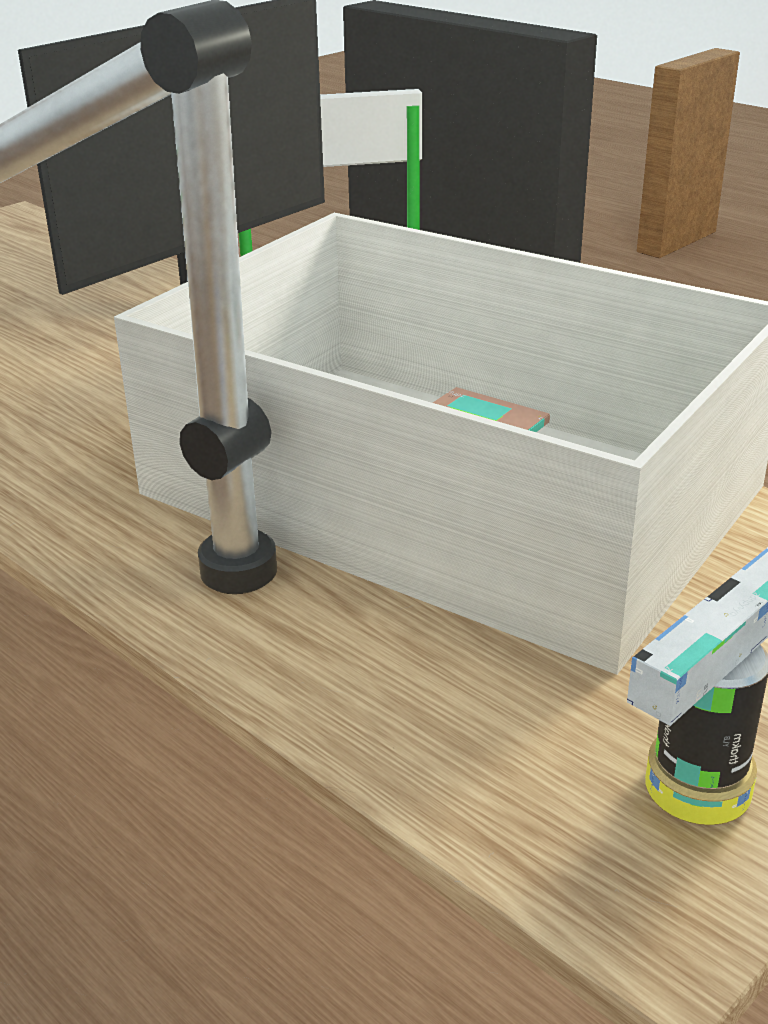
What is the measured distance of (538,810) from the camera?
96.8cm

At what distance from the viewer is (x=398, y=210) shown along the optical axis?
3493 mm

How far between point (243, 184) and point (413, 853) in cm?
115.8

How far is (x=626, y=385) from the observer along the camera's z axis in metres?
1.419

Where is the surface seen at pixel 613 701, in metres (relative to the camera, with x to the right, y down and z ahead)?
(0.206, 0.170, 1.078)

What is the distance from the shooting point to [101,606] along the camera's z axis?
1211 mm

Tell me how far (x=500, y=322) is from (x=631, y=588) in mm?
515

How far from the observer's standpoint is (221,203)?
1.023 meters

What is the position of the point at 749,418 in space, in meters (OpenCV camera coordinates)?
(0.378, -0.097, 1.245)

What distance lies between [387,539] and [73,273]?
2.252 ft

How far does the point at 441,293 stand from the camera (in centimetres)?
150.8

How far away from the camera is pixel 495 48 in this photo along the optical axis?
3.027 m

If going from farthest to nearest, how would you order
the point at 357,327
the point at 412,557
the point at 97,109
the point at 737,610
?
1. the point at 357,327
2. the point at 412,557
3. the point at 97,109
4. the point at 737,610

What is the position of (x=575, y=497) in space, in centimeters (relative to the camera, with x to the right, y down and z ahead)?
(16.6, -1.3, 104.3)

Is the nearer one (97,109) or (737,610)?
(737,610)

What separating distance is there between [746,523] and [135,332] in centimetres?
69.2

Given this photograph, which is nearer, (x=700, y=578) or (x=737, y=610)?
(x=737, y=610)

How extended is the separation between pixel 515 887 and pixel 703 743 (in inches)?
7.03

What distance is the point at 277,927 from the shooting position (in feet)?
5.812

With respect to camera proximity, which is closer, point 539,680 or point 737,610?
point 737,610

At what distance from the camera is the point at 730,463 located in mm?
1233

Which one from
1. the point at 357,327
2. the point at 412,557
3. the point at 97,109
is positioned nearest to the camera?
the point at 97,109

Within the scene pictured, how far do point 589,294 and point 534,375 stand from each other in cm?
13.6
